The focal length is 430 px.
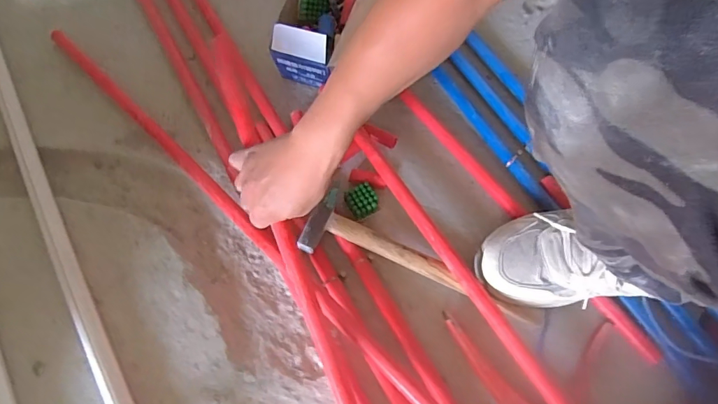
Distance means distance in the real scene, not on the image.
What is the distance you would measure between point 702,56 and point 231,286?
1.781 feet

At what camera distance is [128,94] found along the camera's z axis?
68.0cm

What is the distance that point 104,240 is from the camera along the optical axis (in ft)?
1.880

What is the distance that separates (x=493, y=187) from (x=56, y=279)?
593 mm

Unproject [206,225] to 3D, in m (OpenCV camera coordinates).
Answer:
(-0.218, 0.034, 0.622)

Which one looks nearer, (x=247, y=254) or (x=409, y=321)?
(x=409, y=321)

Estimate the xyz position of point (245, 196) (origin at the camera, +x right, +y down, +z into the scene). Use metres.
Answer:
(-0.126, -0.007, 0.481)

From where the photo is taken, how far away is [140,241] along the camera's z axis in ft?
1.899

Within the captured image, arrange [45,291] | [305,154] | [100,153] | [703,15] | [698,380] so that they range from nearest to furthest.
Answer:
[703,15] → [305,154] → [698,380] → [45,291] → [100,153]

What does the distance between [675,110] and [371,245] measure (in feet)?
1.397

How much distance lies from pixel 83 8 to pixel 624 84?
2.935ft

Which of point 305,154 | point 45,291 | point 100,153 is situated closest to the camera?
point 305,154

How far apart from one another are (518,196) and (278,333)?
1.199 ft

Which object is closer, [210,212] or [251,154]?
[251,154]

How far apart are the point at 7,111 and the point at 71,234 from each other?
0.252m

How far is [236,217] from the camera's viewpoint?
0.555 metres

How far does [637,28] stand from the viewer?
13.7 cm

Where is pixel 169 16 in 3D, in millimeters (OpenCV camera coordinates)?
(-324, -318, 741)

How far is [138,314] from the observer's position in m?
0.530

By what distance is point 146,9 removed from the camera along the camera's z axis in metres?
0.748

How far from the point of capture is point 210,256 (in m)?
0.595

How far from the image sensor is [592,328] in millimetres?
521
